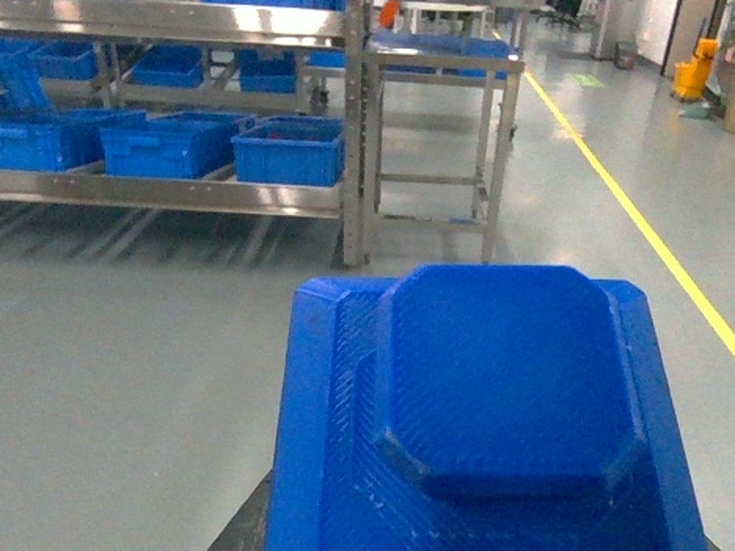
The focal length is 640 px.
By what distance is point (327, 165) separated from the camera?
2188mm

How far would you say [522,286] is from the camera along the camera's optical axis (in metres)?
0.07

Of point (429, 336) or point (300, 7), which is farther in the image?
point (300, 7)

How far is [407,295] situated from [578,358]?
0.02 meters

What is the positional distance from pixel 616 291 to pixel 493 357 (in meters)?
0.02

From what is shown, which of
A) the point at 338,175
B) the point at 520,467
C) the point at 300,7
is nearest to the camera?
the point at 520,467

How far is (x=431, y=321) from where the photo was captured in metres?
0.07

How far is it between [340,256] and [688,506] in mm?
2512

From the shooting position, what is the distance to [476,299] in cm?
6.8

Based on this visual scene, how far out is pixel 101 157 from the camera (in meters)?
2.58

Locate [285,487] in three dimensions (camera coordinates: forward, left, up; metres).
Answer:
(0.063, 0.008, -0.021)

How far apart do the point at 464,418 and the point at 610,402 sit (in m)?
0.01

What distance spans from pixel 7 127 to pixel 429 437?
2.60 metres

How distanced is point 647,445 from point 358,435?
3.0 cm

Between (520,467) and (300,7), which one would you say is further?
(300,7)

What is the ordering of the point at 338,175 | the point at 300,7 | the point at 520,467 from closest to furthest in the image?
the point at 520,467, the point at 300,7, the point at 338,175

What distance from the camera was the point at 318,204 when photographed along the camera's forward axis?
220.9cm

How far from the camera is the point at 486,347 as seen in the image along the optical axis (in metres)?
0.06

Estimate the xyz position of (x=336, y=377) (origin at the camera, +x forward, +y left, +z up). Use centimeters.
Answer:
(6.9, 0.3, -1.1)

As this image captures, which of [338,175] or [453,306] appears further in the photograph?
[338,175]

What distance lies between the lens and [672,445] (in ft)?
0.23

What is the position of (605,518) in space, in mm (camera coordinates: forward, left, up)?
(61, -24, -25)

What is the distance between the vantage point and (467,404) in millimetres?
61
